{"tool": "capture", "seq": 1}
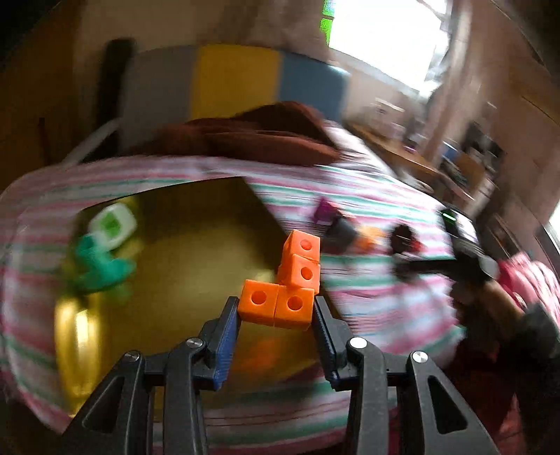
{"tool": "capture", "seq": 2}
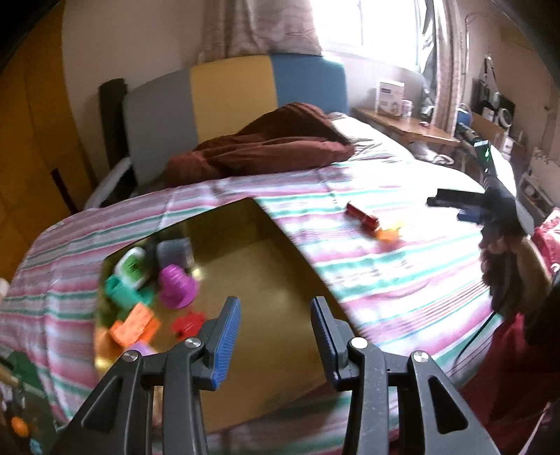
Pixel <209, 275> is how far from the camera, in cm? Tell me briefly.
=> I'd say 29.9 centimeters.
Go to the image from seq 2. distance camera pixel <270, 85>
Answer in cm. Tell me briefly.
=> I'd estimate 78.6 centimeters.
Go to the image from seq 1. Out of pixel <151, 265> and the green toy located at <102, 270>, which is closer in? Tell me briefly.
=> The green toy located at <102, 270>, I think.
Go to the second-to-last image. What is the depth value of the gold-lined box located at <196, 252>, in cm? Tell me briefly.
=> It's roughly 27.5 centimeters from the lens.
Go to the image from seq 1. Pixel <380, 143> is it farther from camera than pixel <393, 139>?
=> No
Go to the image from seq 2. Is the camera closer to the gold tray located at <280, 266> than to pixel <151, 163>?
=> Yes
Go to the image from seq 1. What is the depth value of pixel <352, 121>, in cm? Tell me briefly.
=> The depth is 123.1 centimeters.
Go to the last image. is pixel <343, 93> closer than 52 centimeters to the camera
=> No
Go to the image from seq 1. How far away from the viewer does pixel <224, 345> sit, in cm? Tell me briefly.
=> It's 7.9 centimeters away.
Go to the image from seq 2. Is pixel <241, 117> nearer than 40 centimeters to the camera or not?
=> No
